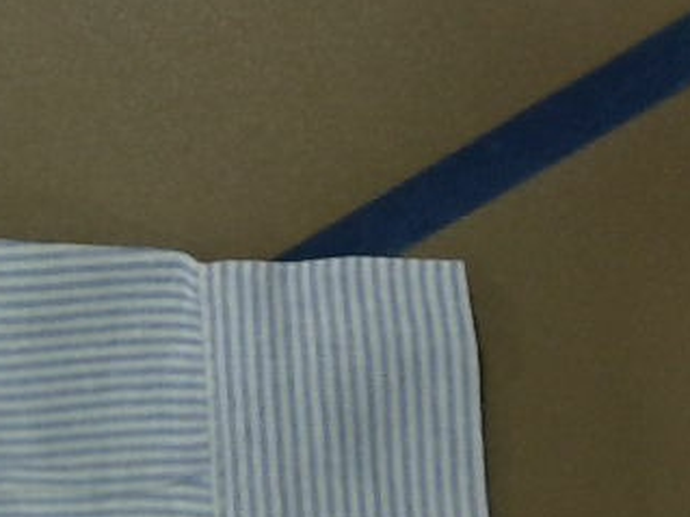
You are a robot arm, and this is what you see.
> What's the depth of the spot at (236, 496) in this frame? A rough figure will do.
166 millimeters
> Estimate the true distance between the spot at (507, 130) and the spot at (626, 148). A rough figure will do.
19 millimeters
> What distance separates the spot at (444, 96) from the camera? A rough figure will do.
169 millimeters
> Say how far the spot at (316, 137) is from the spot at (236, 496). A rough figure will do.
62 millimeters
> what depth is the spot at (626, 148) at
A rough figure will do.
168 millimeters
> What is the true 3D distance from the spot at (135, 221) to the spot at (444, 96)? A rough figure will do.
57 millimeters
